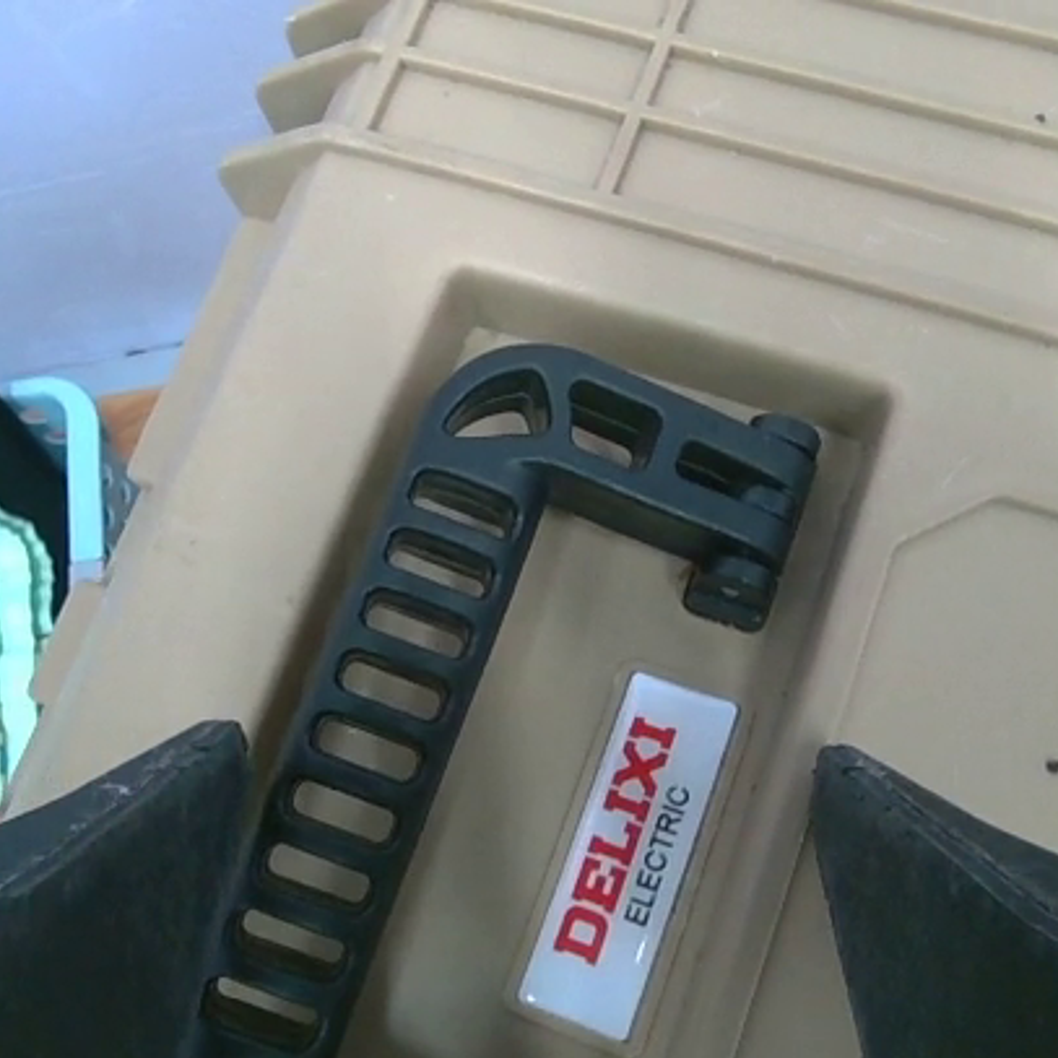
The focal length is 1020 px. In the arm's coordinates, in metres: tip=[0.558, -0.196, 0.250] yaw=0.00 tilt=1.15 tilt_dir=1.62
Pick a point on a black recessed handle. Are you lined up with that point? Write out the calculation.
Black recessed handle: pixel (422, 783)
Spot straight below the gripper: (533, 776)
Offset right in the picture ≈ -0.015 m
Offset up in the picture ≈ -0.004 m
Picture right, in the arm's axes = (cos(yaw), sin(yaw)) = (cos(0.00), sin(0.00)) = (1.000, 0.000)
Picture up, in the arm's axes = (-sin(yaw), cos(yaw)) = (0.000, 1.000)
Move = offset right * picture right + offset up * picture up = -0.015 * (1.000, 0.000) + (-0.004) * (0.000, 1.000) = (-0.015, -0.004) m
New position = tip + move = (0.558, -0.196) + (-0.015, -0.004) = (0.543, -0.200) m
Length of the move = sqrt((-0.015)^2 + (-0.004)^2) = 0.016 m
Lined up (within 0.02 m)? 0.016 < 0.02, so yes
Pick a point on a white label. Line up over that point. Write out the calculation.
White label: pixel (630, 853)
Spot straight below the gripper: (533, 776)
Offset right in the picture ≈ 0.016 m
Offset up in the picture ≈ -0.012 m
Picture right, in the arm's axes = (cos(yaw), sin(yaw)) = (cos(0.00), sin(0.00)) = (1.000, 0.000)
Picture up, in the arm's axes = (-sin(yaw), cos(yaw)) = (0.000, 1.000)
Move = offset right * picture right + offset up * picture up = 0.016 * (1.000, 0.000) + (-0.012) * (0.000, 1.000) = (0.016, -0.012) m
New position = tip + move = (0.558, -0.196) + (0.016, -0.012) = (0.574, -0.208) m
Length of the move = sqrt(0.016^2 + (-0.012)^2) = 0.02000 m
Lined up already (within 0.02 m)? 0.02000 >= 0.02, so no
